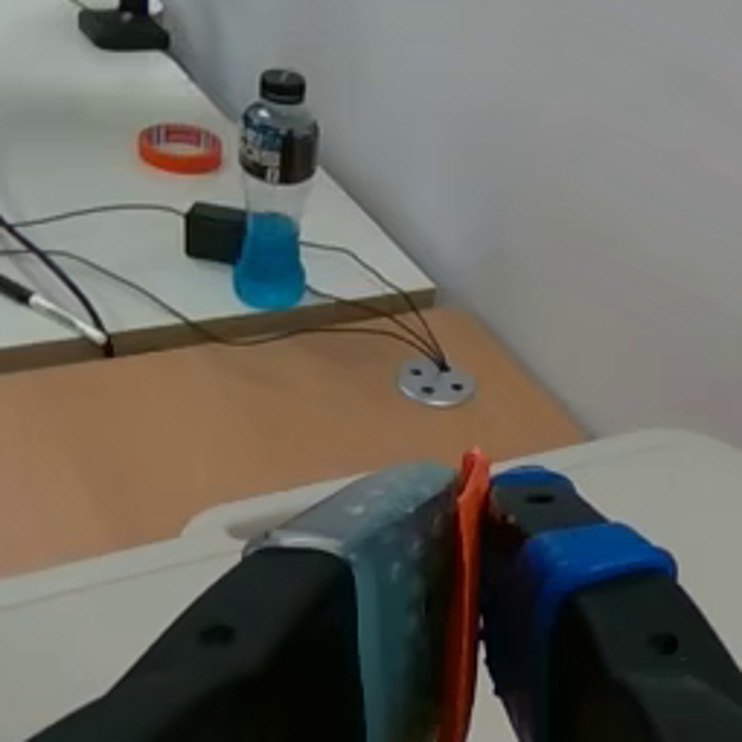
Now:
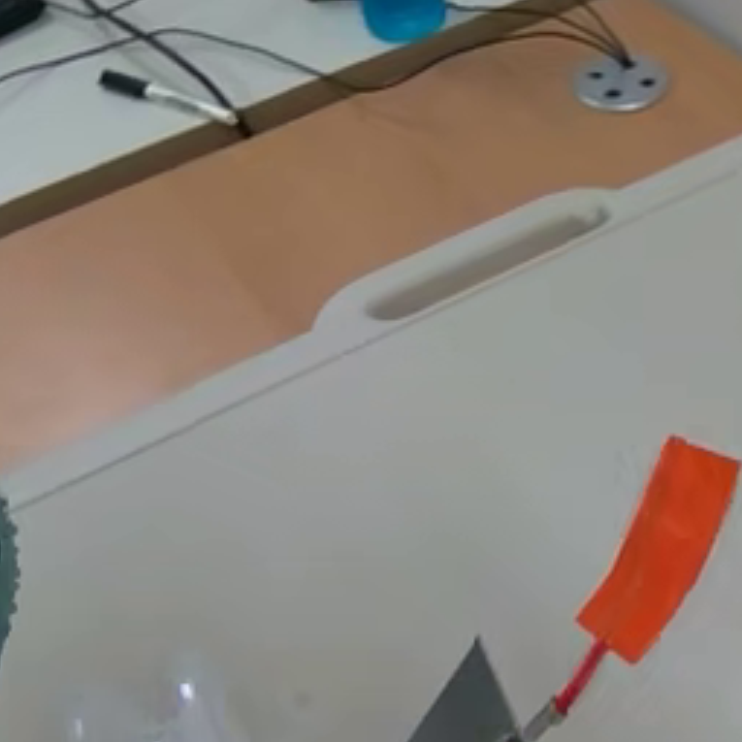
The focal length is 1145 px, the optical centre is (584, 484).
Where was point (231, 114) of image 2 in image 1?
[102, 336]
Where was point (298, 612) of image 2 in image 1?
hidden
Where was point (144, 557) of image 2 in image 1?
[28, 678]
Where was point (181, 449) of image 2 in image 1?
[68, 604]
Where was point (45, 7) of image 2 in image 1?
out of view
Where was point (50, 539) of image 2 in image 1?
out of view
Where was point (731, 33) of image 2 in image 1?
[530, 363]
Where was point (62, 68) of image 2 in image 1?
out of view
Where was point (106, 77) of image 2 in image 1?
out of view
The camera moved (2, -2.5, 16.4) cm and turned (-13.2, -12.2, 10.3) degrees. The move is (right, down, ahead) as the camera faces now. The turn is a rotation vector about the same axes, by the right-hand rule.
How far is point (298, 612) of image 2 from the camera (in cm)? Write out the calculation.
Same point in image 1: hidden, so can't triangulate
Depth by eye ≈ 34.6 cm
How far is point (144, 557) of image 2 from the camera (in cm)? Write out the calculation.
Same point in image 1: (28, 678)
Lens distortion: small
With the camera's turn undone = (28, 678) rotated by (13.2, 12.2, -10.3) degrees = (328, 475)
Parallax in x = 328 − 144 = 184 px
Pixels from centre = 328 − 584 = -256 px
Depth = (focal length × move right − pixels from centre × move ahead) / parallax = (1145 × 2 − (-256) × 16.4) / 184 = (2290 − (-4198.4)) / 184 = 6488.4 / 184 = 35.3 cm
